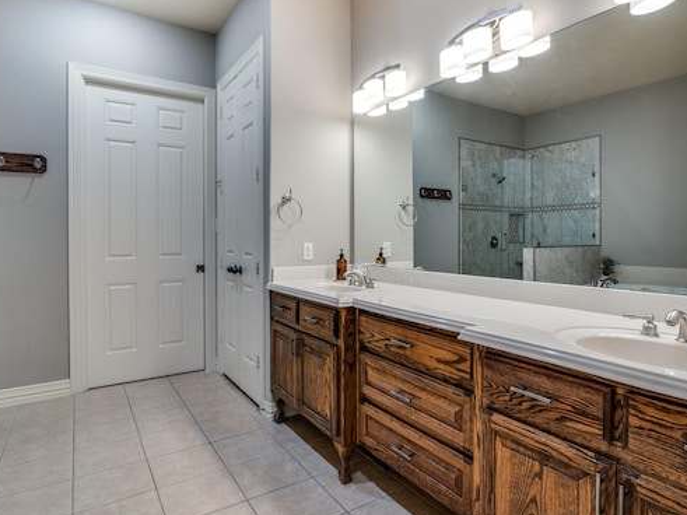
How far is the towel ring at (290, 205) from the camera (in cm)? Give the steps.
Edge pixels: (280, 197), (298, 223)
Actual span ~ 19.1 cm
Span in the image = sqrt((298 - 280)**2 + (223 - 197)**2) = 32 px
Focal length ~ 430 px
Depth = focal length * actual span / span in the image = 430 * 19.1 / 32 = 256.7 cm
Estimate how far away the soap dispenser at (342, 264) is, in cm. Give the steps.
Edge pixels: (341, 248), (341, 280)
Actual span ~ 20.8 cm
Span in the image = 280 - 248 = 32 px
Depth = focal length * actual span / span in the image = 430 * 20.8 / 32 = 279.5 cm
